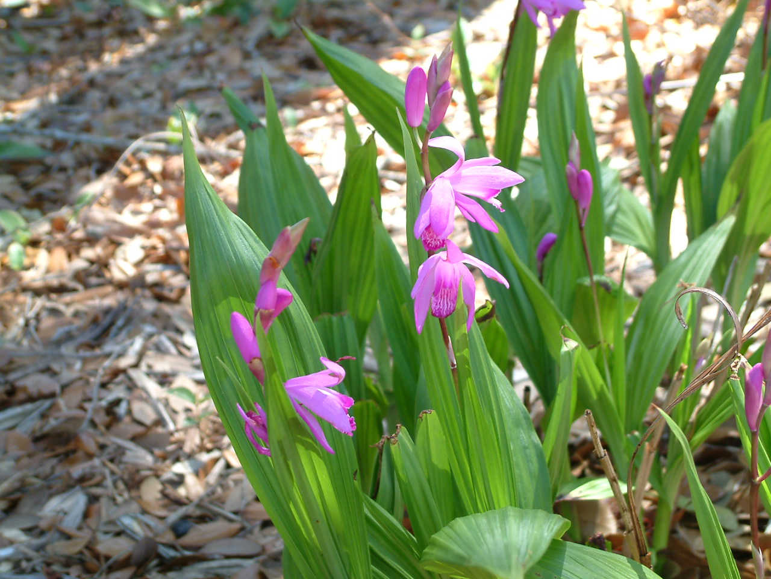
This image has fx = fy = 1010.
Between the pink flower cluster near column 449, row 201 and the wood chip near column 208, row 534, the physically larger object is the pink flower cluster.
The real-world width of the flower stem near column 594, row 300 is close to 0.4 centimetres.
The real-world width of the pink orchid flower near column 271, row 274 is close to 2.1 centimetres.
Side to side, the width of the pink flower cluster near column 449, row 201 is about 6.3 centimetres.
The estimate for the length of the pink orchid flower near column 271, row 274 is 6.5 centimetres.
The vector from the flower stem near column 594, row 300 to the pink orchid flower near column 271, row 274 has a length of 32.8 centimetres.
